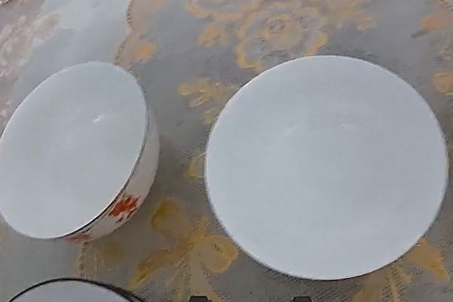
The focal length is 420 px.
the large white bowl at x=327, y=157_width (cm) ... 12.7
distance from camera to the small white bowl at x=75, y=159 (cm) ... 30.2
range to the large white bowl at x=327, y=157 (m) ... 0.249
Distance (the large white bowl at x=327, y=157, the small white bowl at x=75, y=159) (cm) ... 18.8
